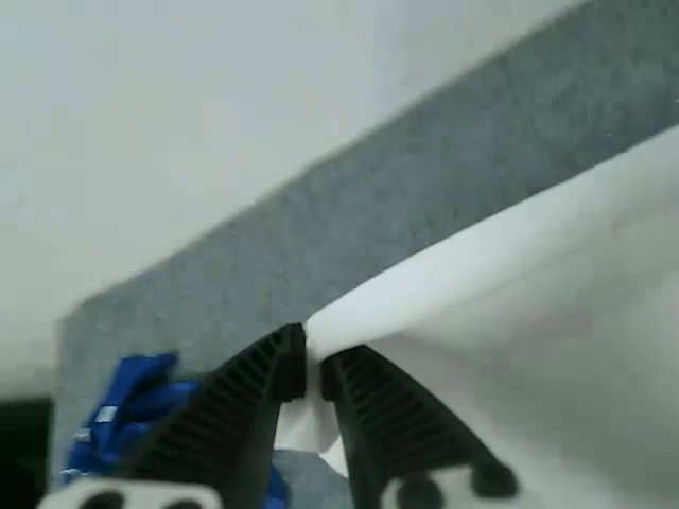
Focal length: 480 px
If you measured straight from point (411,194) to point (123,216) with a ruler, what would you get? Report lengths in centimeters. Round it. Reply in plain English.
The estimated distance from point (123,216) to point (411,194) is 29 centimeters.
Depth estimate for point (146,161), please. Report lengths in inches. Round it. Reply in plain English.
In camera coordinates, point (146,161) has a depth of 17 inches.
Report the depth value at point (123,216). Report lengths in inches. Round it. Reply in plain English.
The estimated depth of point (123,216) from the camera is 19 inches.
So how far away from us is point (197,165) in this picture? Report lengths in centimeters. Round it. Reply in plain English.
From where the picture was taken, point (197,165) is about 46 centimeters away.
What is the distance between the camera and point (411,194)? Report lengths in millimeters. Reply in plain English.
Seen from the camera, point (411,194) lies at a depth of 383 millimeters.
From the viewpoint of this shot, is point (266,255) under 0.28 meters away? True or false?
false
